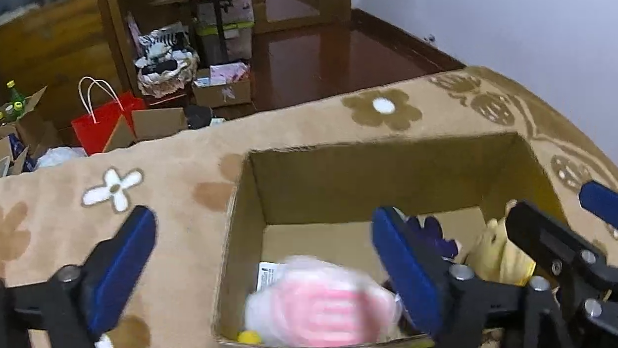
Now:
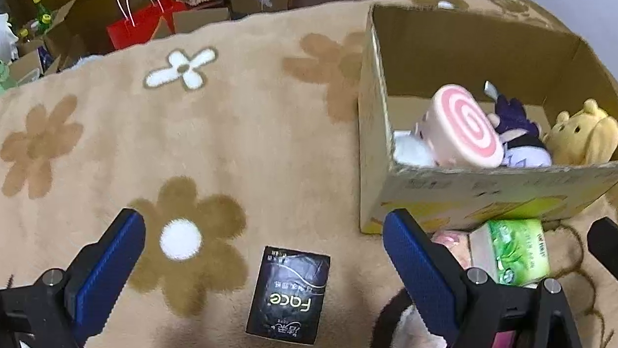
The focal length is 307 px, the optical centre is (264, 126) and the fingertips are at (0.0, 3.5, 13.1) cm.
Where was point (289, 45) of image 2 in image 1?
[208, 168]
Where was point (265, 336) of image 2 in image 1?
out of view
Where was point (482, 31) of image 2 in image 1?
[384, 155]
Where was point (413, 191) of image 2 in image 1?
out of view
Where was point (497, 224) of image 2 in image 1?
out of view
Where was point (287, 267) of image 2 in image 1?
out of view
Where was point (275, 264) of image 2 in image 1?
out of view
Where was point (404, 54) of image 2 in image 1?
[291, 190]
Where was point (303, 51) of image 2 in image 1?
[220, 175]
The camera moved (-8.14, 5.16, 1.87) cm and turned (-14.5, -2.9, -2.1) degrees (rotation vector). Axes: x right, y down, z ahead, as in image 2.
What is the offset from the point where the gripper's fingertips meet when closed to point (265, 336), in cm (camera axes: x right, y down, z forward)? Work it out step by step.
Match in image 1: out of view, so can't triangulate
Depth ≈ 16.1 cm
Right of the camera ≈ 0.1 cm
Down from the camera ≈ 13.3 cm
From the fingertips = (right, down, depth) − fingertips = (0.1, 13.3, 16.1) − (0.0, 3.5, 13.1) = (0.1, 9.8, 3.0) cm
Between the fingers? no
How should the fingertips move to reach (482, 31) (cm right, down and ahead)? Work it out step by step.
Match in image 1: (384, 155)
Lens distortion: too large to triangulate
Depth ≈ 20.3 cm
Right of the camera ≈ 18.6 cm
Down from the camera ≈ -8.0 cm
From the fingertips = (right, down, depth) − fingertips = (18.6, -8.0, 20.3) − (0.0, 3.5, 13.1) = (18.6, -11.5, 7.2) cm
Between the fingers? no
